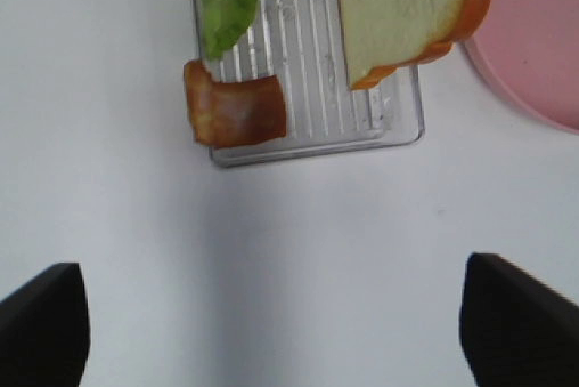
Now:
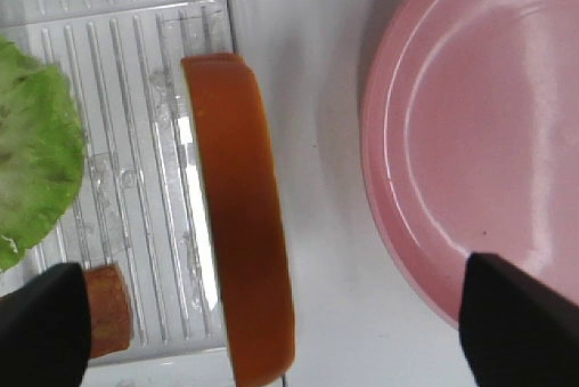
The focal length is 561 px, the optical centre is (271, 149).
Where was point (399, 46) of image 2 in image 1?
out of view
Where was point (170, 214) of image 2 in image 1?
[316, 40]
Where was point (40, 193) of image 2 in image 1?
[231, 14]
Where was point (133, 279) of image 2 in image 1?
[289, 85]
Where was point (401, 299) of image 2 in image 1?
[475, 110]
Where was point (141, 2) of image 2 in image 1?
out of view
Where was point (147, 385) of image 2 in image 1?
[296, 168]
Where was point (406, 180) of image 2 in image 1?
hidden
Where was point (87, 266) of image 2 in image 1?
[255, 77]
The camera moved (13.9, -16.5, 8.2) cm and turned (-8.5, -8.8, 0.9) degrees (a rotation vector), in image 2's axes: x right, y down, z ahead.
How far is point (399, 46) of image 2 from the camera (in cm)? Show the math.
Match in image 1: out of view, so can't triangulate
Depth ≈ 25.8 cm
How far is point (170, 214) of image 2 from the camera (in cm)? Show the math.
Match in image 1: (316, 40)
Lens distortion: small
Corrected for the turn = (316, 40) rotated by (8.5, 8.8, -0.9) degrees = (406, -55)
Parallax in y = -55 - 214 = -269 px
Pixels from centre = -55 - 149 = -204 px
Depth = (focal length · move down - pixels from centre · move ahead) / parallax = (561 · (-16.5) - (-204) · 8.2) / (-269) = (-9256.5 - (-1672.8)) / (-269) = -7583.7 / (-269) = 28.2 cm
